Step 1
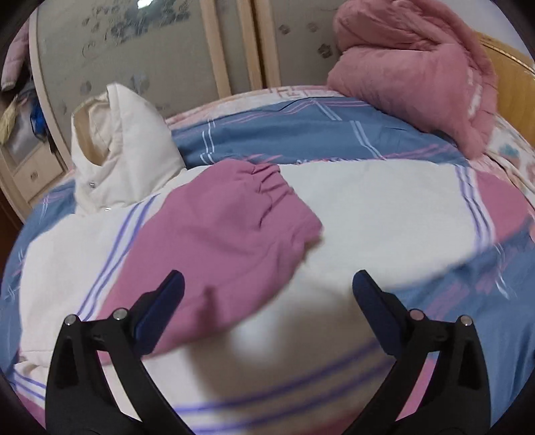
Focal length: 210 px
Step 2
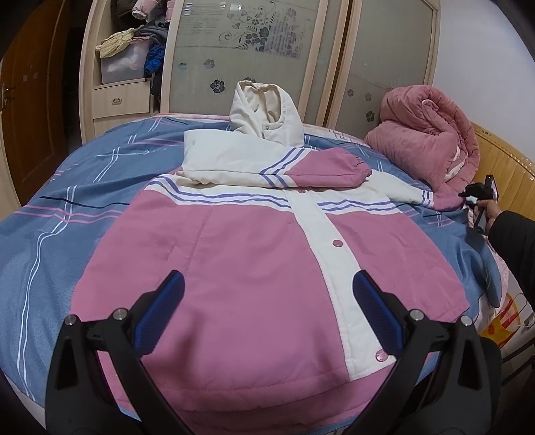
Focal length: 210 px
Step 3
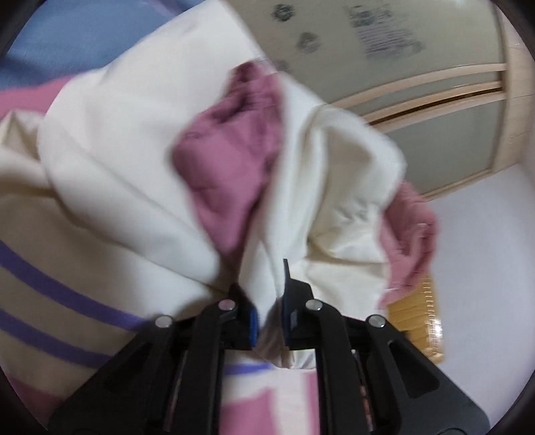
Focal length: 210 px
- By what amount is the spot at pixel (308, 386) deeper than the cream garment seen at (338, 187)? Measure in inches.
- 1 in
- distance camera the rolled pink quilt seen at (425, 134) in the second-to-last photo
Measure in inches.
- 29 in
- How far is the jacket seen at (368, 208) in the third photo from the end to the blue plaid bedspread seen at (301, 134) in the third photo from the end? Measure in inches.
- 10 in
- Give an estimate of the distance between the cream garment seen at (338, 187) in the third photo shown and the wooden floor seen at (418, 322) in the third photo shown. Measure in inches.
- 59 in
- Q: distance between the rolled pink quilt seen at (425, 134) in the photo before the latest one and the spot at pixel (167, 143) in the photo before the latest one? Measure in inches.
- 42 in
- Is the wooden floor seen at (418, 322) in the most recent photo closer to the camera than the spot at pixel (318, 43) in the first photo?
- no
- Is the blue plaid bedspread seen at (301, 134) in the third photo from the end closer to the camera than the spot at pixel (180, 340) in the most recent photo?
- no
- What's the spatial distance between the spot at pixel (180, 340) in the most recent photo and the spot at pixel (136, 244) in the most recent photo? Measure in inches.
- 2 in
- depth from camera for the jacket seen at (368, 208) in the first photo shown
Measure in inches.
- 7 in
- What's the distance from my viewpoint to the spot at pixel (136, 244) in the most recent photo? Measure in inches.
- 3 in
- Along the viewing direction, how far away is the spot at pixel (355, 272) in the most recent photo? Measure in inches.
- 5 in
